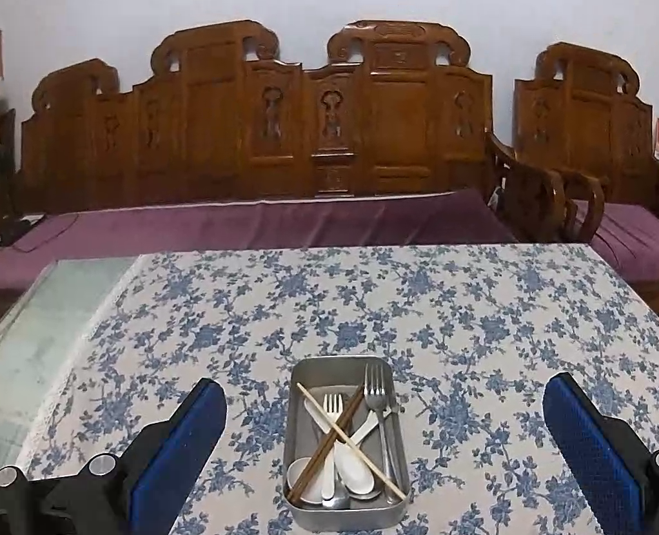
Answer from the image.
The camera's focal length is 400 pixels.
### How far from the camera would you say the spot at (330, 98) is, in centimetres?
roughly 134.7 cm

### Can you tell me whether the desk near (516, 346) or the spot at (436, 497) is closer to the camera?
the spot at (436, 497)

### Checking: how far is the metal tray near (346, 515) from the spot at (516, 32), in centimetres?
roughly 160.4 cm

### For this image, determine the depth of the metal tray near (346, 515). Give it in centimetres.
roughly 31.3 cm

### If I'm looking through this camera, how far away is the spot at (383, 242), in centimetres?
roughly 110.7 cm

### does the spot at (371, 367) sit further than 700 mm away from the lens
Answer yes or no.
no

